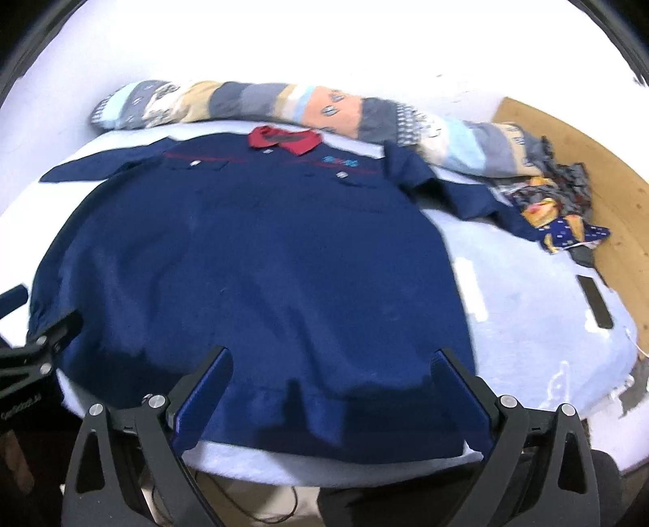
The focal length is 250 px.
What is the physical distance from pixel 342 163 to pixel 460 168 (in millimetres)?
431

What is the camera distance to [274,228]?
27.1 cm

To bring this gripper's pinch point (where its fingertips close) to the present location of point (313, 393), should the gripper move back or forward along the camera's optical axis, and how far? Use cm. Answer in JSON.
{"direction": "forward", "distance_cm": 3.3}

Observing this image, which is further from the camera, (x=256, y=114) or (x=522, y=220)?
(x=256, y=114)

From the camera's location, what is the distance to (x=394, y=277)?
10.00 inches

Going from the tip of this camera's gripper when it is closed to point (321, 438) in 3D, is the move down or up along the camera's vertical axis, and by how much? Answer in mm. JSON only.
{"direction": "down", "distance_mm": 71}

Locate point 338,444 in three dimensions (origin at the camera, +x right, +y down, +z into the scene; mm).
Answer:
(7, 112, 142)

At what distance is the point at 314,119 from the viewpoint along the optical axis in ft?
2.018

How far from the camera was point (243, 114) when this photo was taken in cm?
60.8

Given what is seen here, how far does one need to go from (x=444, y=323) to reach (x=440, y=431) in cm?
10.7

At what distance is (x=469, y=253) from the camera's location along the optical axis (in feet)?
1.150

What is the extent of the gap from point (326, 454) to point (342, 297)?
134 mm

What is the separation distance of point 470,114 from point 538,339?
123.9cm

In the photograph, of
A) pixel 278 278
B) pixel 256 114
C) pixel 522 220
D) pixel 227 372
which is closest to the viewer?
pixel 227 372

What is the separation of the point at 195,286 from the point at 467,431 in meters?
0.218

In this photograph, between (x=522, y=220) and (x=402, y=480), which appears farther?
(x=522, y=220)

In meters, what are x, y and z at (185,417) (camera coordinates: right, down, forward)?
(-0.045, 0.044, 0.060)

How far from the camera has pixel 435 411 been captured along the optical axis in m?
0.165

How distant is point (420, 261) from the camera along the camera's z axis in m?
0.281

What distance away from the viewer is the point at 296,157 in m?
0.415

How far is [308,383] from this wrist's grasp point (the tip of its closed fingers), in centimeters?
5.5

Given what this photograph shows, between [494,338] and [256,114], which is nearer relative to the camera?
[494,338]

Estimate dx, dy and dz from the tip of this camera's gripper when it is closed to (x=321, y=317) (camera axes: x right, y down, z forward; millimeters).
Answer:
(-7, -4, 77)

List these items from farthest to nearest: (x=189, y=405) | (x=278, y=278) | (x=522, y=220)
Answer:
(x=522, y=220) > (x=278, y=278) > (x=189, y=405)

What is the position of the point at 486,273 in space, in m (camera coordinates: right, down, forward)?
(0.242, -0.007, 0.327)

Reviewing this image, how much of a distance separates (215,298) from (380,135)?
0.645 m

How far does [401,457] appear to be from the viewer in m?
0.138
